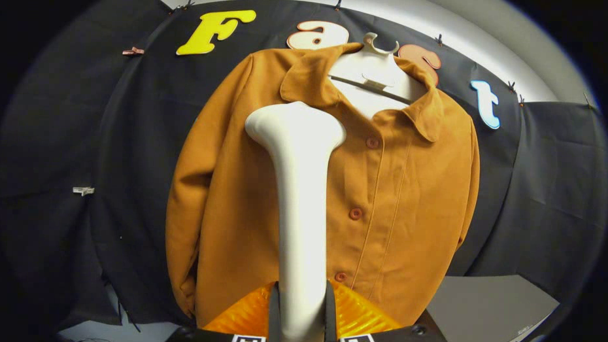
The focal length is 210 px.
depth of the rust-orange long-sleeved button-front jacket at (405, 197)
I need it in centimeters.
24.9 centimeters
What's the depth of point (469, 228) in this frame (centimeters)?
70.0 centimeters
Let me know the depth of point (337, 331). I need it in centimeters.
6.9 centimeters
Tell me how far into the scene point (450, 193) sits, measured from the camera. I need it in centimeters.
24.9 centimeters
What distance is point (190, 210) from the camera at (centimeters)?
23.1 centimeters
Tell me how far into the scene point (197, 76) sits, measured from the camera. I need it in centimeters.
62.9 centimeters
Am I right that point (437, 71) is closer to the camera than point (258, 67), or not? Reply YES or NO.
NO
